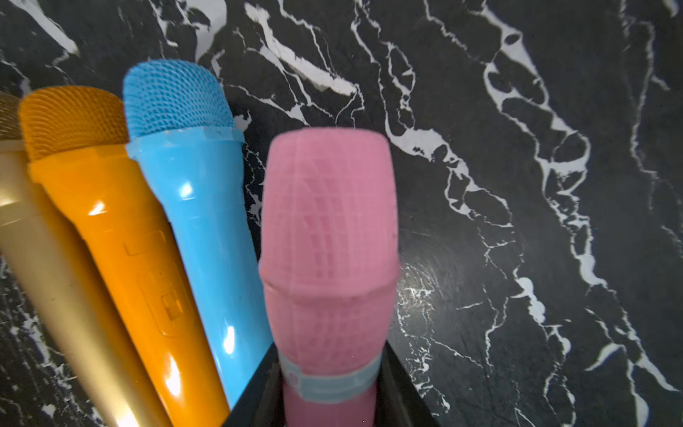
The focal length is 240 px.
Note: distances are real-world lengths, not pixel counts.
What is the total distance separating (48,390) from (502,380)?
32.0 cm

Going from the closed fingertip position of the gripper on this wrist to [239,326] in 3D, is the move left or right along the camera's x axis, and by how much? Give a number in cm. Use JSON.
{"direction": "left", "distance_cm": 4.4}

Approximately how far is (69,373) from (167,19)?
0.24 metres

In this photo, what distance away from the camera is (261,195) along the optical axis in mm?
143

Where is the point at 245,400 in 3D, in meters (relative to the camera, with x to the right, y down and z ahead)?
(-0.024, 0.048, 0.067)

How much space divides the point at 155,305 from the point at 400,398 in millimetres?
121

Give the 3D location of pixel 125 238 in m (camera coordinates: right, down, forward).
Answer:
(-0.099, 0.010, 0.115)

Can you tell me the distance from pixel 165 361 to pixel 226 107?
125mm

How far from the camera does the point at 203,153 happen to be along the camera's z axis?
10.0cm

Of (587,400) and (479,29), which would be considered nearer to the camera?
(479,29)

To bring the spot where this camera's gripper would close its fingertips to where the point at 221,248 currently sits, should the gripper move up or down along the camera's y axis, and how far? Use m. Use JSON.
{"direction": "up", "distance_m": 0.037}

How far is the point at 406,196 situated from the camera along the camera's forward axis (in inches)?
5.33

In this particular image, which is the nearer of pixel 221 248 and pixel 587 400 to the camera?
pixel 221 248

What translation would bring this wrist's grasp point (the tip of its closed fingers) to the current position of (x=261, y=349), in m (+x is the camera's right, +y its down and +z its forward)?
(-0.035, 0.011, 0.023)

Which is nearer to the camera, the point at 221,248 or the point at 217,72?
the point at 221,248

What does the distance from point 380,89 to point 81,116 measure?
0.466 feet

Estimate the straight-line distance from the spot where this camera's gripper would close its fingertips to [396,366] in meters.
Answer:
0.03

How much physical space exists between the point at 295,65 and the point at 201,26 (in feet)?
0.19

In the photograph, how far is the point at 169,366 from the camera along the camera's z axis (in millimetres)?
125

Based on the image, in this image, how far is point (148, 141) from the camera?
0.10 metres

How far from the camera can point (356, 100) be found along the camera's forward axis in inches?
5.14

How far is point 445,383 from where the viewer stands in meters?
0.15

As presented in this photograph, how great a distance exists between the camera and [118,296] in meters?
0.12

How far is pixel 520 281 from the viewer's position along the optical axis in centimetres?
13.6

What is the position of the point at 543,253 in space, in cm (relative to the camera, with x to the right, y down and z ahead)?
(11.8, 1.9, 13.3)
